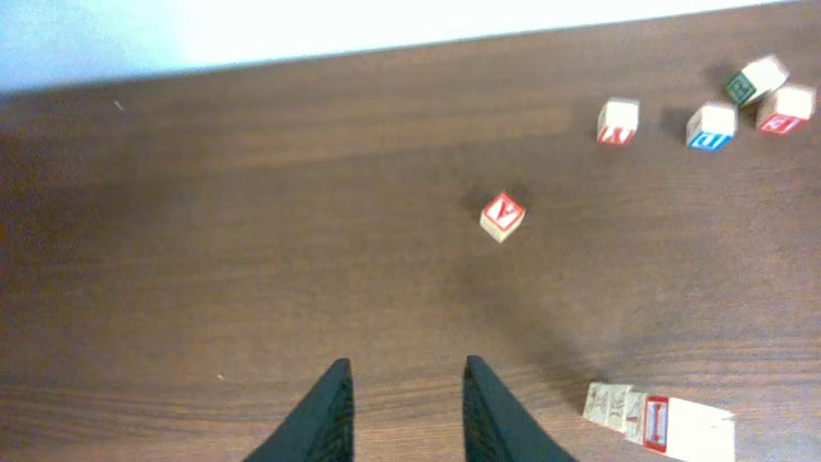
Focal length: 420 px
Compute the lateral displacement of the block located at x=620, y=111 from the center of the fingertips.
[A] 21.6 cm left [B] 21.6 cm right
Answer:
B
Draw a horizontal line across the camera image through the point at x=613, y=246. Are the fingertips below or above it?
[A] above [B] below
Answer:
B
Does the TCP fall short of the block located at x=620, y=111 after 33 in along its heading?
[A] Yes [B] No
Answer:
B
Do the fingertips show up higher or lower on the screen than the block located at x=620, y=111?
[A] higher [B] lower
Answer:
B
